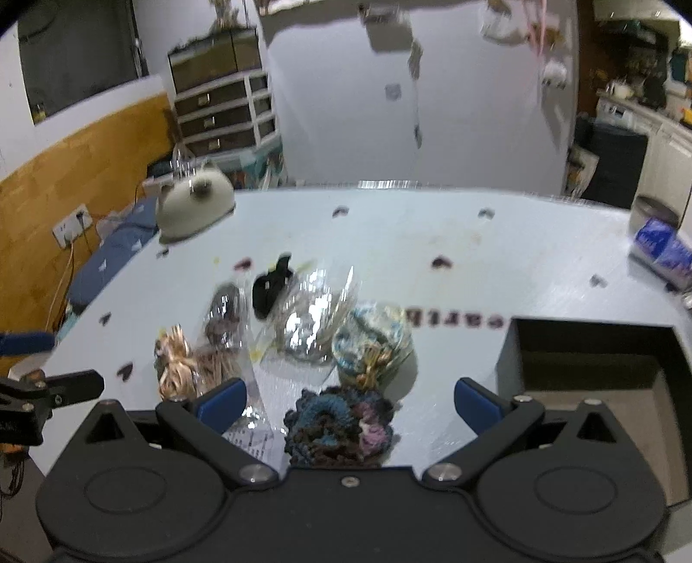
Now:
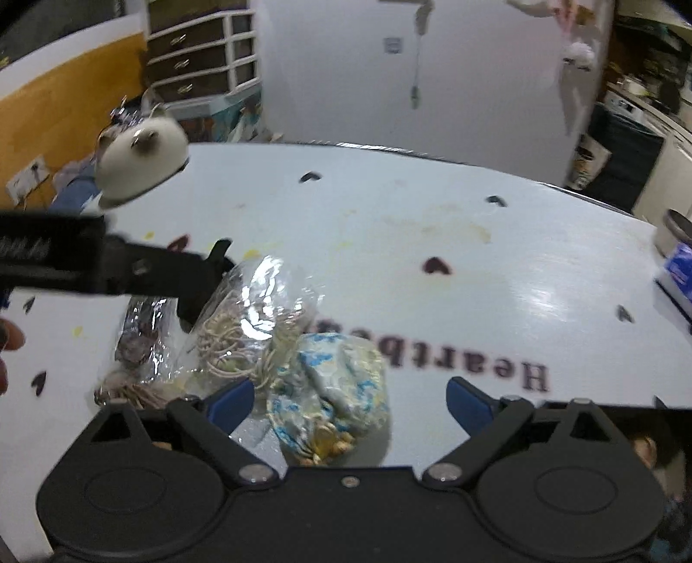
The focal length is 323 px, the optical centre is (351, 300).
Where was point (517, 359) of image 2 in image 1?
[507, 316]
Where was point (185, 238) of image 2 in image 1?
[248, 261]
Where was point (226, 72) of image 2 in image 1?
[252, 128]
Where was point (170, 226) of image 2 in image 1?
[232, 253]
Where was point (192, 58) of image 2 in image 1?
[218, 115]
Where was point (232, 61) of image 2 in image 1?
[255, 118]
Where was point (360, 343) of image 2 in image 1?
[390, 306]
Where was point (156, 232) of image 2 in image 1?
[222, 258]
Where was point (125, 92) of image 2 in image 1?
[156, 147]
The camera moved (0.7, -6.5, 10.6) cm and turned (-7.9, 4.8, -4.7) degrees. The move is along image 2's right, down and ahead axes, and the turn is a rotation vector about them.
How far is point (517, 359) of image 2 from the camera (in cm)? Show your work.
In image 1: (507, 316)
Lens distortion: too large to triangulate
Depth by eye: about 24.1 cm
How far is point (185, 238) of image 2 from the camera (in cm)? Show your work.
In image 1: (248, 261)
Lens distortion: too large to triangulate
Depth by eye: about 34.1 cm
